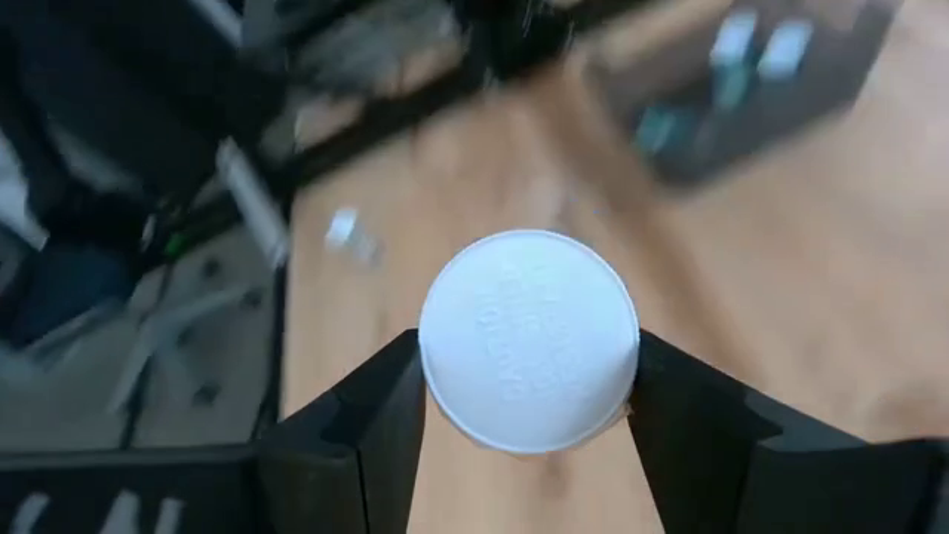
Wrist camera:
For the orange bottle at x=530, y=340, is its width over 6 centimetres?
no
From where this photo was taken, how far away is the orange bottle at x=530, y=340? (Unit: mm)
95 millimetres
